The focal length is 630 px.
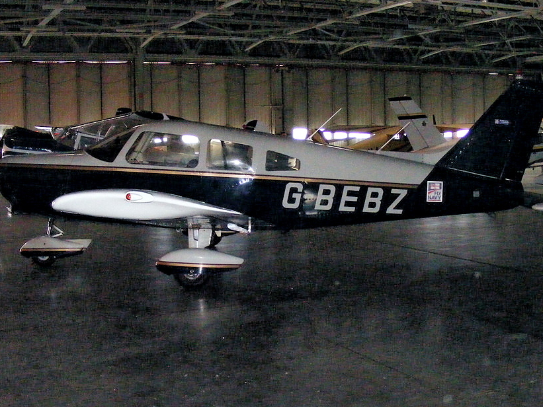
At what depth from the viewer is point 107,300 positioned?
6.73m

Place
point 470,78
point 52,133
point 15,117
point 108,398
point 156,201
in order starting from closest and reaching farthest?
point 108,398 < point 156,201 < point 52,133 < point 15,117 < point 470,78

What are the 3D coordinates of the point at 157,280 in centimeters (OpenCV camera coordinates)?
(-140, 95, 774)

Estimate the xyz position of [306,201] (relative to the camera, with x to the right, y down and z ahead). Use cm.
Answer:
(45, -3, 801)

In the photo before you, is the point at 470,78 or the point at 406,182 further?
the point at 470,78

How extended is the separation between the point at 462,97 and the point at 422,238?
3826 cm

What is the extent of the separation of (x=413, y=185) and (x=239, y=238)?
3981 millimetres

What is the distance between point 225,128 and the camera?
7933 millimetres

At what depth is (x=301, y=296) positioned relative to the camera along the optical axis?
6872mm

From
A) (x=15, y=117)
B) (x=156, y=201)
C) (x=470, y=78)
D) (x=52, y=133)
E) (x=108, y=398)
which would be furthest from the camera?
(x=470, y=78)

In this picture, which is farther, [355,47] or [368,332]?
[355,47]

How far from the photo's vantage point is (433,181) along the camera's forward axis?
8.22 metres

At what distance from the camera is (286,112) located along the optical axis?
135 feet

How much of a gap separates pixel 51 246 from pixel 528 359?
598 centimetres

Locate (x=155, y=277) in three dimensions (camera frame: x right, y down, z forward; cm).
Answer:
(-145, 93, 788)

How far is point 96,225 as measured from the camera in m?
13.1

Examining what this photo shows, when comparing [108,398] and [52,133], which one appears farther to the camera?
[52,133]

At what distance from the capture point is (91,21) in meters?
32.3

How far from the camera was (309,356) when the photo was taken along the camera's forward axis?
194 inches

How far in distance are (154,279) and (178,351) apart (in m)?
2.82

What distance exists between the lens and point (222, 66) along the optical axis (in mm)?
40002

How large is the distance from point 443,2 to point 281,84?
17755mm

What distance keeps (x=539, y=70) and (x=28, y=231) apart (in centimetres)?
4515
